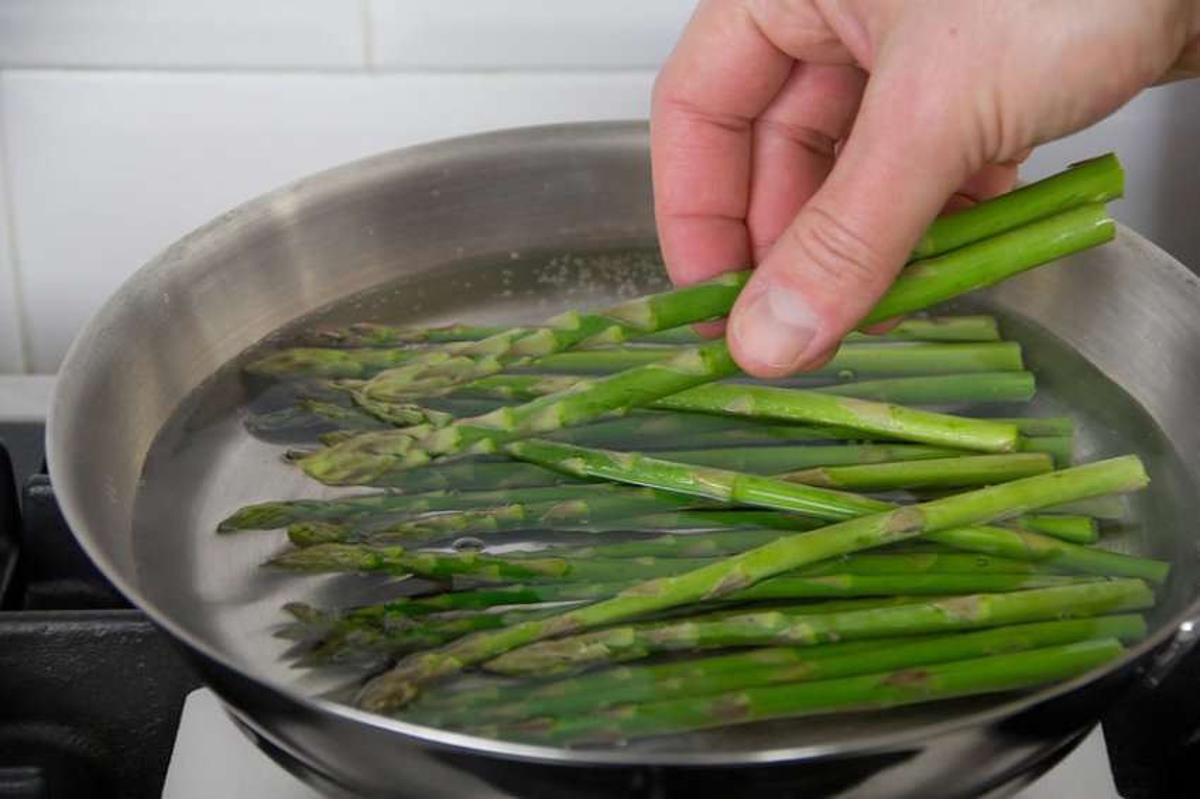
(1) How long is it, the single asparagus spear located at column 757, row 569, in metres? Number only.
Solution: 0.18
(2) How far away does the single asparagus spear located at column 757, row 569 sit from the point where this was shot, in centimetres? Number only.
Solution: 46
